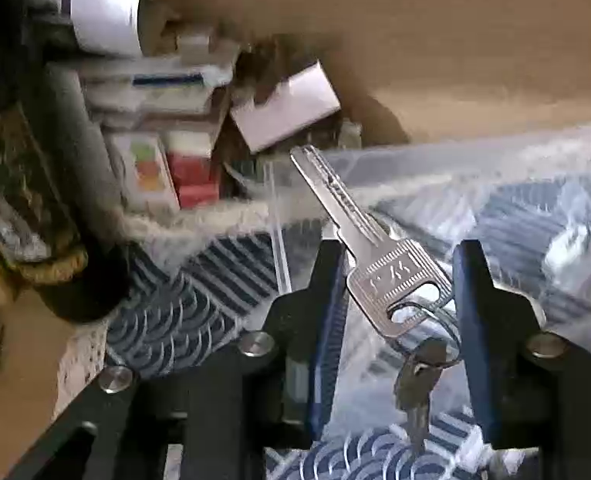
Could you estimate how much farther the surface at (103,188) is from the camera than the surface at (490,350)? A rough figure will do. Answer in a sentence. -> The surface at (103,188) is farther by 221 mm.
Could you estimate how much farther the surface at (300,45) is from the camera than the surface at (560,140)? A rough figure will do. Answer in a sentence. -> The surface at (300,45) is farther by 47 mm.
Between the surface at (310,99) and the surface at (560,140), what's the distance? A rough figure will do. Answer in a sentence. -> That's roughly 190 mm.
Estimate the distance from the camera to the surface at (170,25). A rough figure will do. Tell me briefly. -> Around 319 mm.
